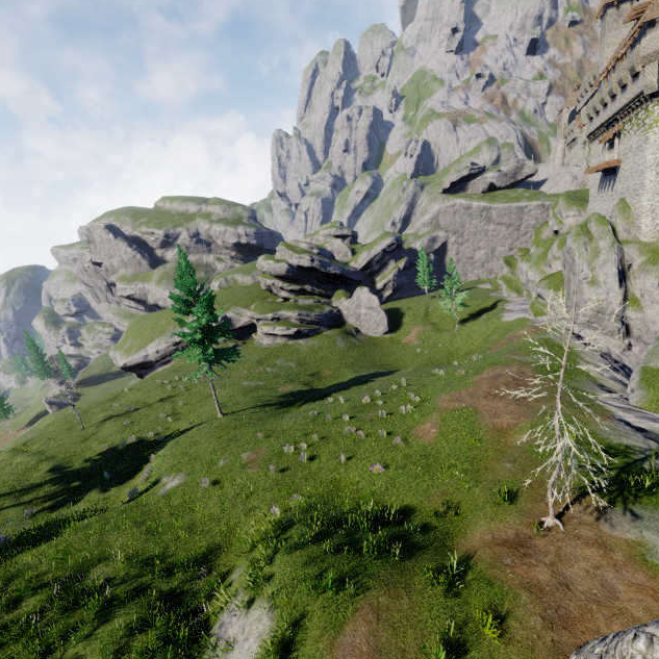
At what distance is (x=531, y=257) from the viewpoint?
1828 inches

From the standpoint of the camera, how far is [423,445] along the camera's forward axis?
62.9ft

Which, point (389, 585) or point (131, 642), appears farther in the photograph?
point (131, 642)

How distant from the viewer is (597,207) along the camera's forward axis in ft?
136

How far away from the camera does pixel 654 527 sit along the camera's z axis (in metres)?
10.7

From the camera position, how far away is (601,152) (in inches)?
1544

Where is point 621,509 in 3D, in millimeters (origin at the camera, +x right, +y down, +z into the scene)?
(10146, 6267, 11536)

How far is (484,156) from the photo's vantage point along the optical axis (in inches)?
3143

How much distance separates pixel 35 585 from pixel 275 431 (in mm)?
14266

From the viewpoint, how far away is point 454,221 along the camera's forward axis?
70.8 meters

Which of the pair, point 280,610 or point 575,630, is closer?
point 575,630

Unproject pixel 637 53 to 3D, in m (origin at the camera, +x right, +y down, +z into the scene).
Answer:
(24.95, -22.34, 26.88)

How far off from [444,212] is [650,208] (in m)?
45.9

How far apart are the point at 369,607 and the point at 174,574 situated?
9450 mm

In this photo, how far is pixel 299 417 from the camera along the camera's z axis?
27283mm

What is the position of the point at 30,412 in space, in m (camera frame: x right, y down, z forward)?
(-62.83, 17.51, 70.34)

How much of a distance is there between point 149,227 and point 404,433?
75696 mm

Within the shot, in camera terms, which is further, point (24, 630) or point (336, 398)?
point (336, 398)

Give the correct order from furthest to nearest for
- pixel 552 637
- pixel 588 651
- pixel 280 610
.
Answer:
pixel 280 610 → pixel 552 637 → pixel 588 651

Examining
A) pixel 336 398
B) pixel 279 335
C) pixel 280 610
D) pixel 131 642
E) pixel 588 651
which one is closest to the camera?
pixel 588 651

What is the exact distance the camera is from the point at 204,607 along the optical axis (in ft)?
39.5

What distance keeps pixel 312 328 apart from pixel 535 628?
156 ft

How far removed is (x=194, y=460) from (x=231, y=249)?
205 feet
